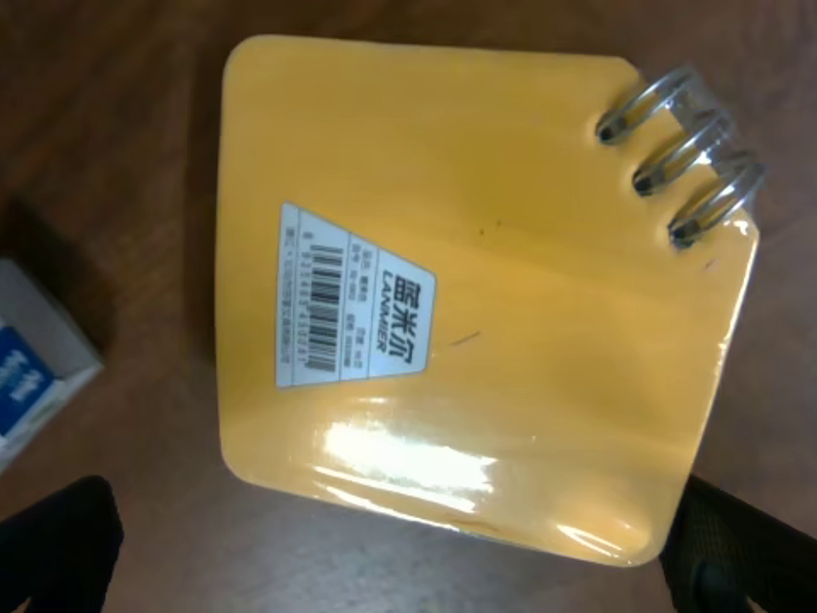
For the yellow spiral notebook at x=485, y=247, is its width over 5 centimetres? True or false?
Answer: true
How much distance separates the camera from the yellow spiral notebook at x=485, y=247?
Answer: about 8.1 centimetres
